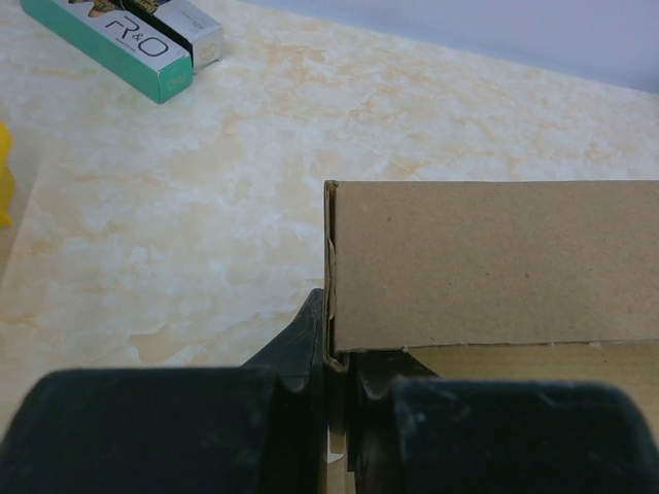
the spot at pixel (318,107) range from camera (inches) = 18.6
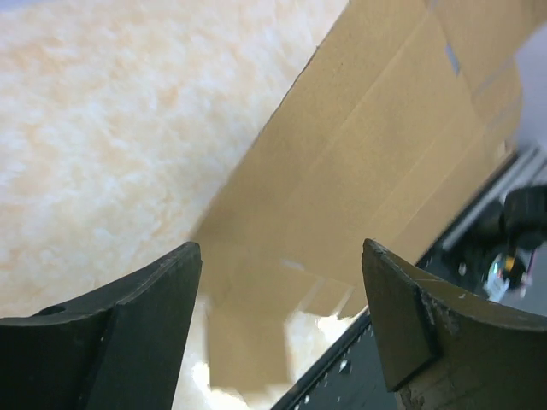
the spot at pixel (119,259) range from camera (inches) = 16.8
